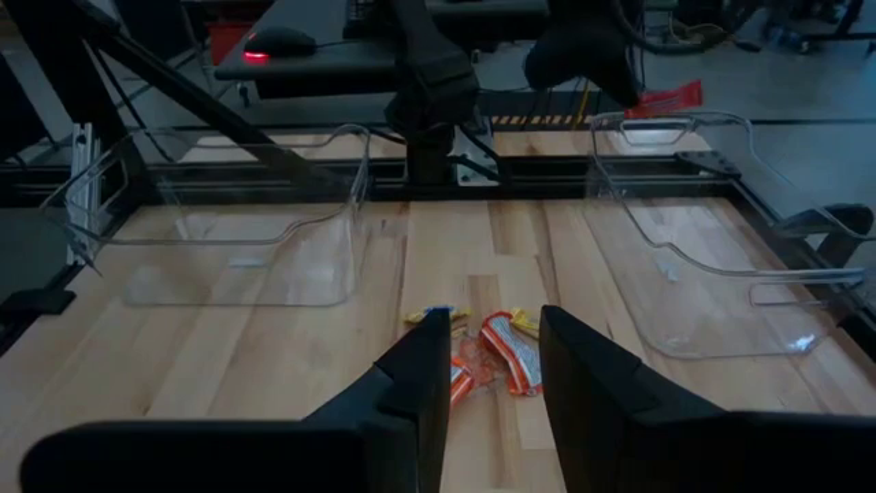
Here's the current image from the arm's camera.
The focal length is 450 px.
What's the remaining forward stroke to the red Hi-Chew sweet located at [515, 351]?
20.0 centimeters

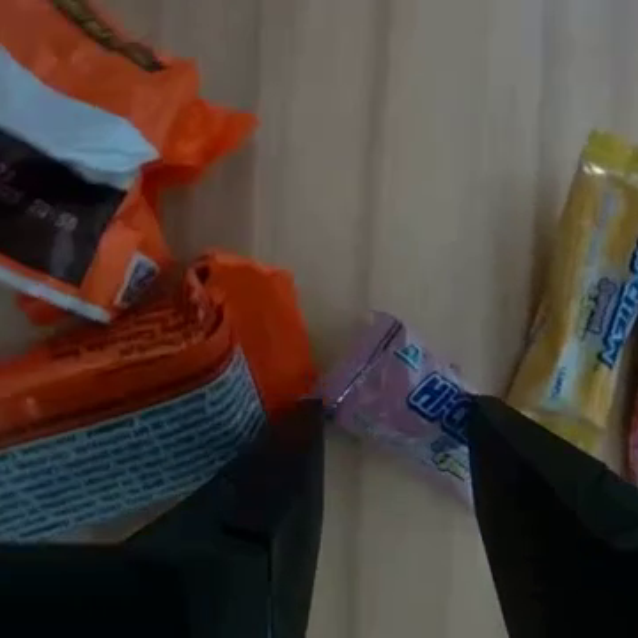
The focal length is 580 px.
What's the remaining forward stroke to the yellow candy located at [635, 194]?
1.6 centimeters

